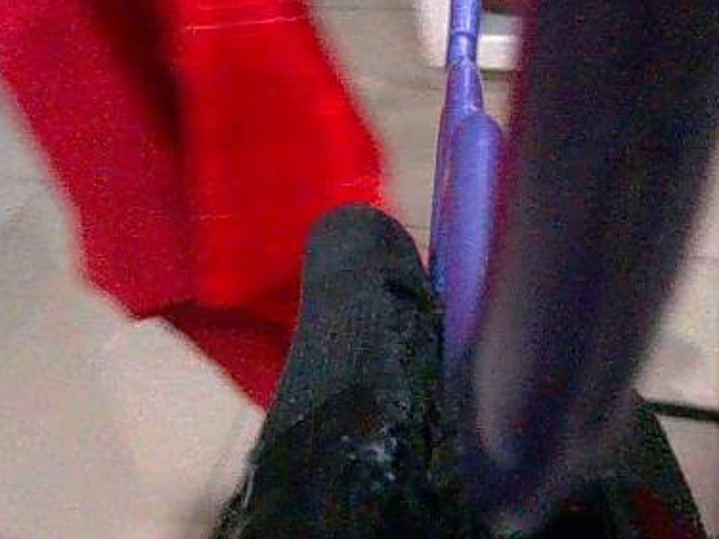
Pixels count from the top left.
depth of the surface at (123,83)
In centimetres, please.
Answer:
~34.3 cm
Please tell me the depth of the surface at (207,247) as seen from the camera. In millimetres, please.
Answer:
~347 mm
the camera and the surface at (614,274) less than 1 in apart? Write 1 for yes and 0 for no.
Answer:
0
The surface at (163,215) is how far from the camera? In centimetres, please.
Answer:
~38.3 cm
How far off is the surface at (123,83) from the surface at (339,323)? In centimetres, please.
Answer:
~30.3 cm
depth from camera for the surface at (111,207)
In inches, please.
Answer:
~14.9 in
